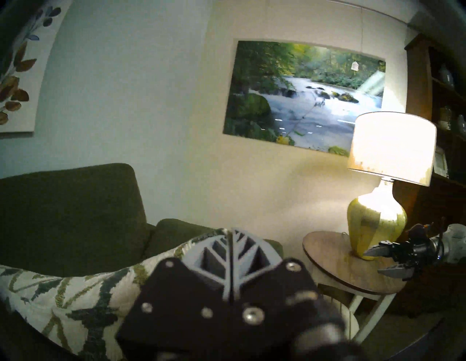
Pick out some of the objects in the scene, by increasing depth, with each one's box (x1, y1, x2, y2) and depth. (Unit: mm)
- yellow table lamp: [347, 112, 436, 260], 655 mm
- leaf canvas painting: [223, 41, 386, 156], 1271 mm

